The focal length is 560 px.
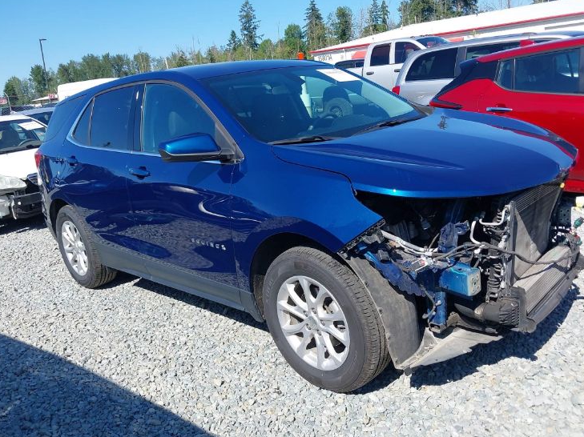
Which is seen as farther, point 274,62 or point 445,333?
point 274,62

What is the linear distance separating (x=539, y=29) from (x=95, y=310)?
29927mm

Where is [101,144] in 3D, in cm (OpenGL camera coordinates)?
(-163, 63, -478)

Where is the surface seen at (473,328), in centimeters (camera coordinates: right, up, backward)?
(98, -59, -297)

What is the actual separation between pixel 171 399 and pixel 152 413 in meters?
0.15

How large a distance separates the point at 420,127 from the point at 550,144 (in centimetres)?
81

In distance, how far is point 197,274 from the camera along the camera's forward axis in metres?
3.94

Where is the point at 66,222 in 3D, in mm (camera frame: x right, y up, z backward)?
(-2205, -43, -5494)

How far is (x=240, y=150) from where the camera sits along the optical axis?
3433 mm

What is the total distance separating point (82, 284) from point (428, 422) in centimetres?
384

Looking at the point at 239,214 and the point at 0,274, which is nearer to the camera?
the point at 239,214

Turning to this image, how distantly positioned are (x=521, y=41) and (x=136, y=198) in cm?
809

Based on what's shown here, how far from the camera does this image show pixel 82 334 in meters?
4.52

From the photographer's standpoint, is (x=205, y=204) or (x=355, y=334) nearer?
(x=355, y=334)

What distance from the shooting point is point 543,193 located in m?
3.28

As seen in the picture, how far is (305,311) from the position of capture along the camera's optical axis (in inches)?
127

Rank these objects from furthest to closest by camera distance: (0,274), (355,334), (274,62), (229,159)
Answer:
(0,274) → (274,62) → (229,159) → (355,334)

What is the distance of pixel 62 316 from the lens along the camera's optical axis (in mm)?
4957

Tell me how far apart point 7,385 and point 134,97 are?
231 centimetres

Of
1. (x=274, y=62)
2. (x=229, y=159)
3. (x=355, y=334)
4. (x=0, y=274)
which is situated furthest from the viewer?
(x=0, y=274)

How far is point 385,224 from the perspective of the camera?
290 cm

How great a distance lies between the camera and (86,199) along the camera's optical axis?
493 cm

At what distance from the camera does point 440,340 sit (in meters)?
2.97
